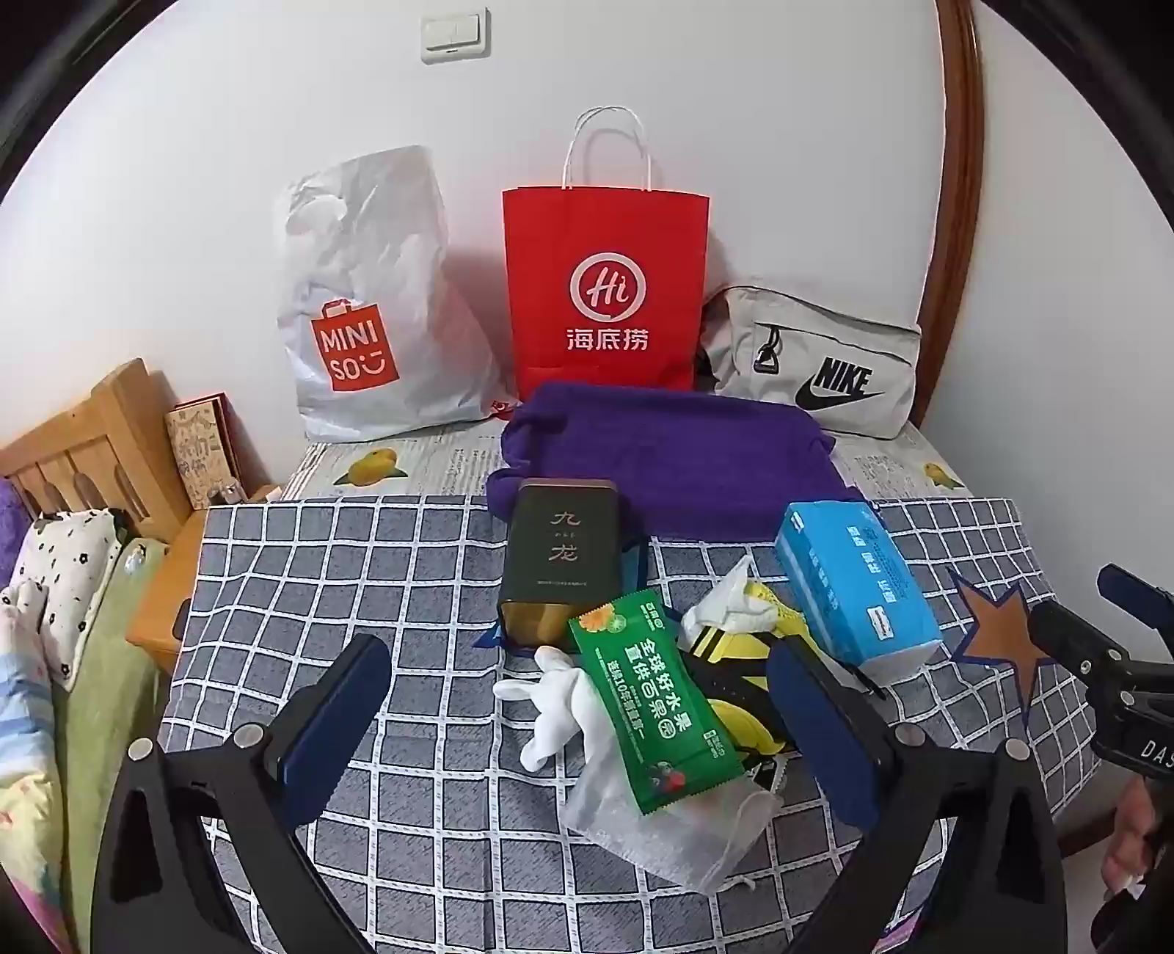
I'm trying to figure out the layout here. Is the white mask on the left or the right of the checked cloth at x=329, y=588 in the photo? Right.
Is the dark tin at x=562, y=558 too wide for the jaws at an opening of 4cm? (yes/no) Yes.
Would getting the dark tin at x=562, y=558 to the grey Nike pouch involve moving it closer to the camera or farther from the camera? Farther.
The red paper bag at x=604, y=293 is the destination. Which way should the blue tissue pack be pushed: left or right? Left.
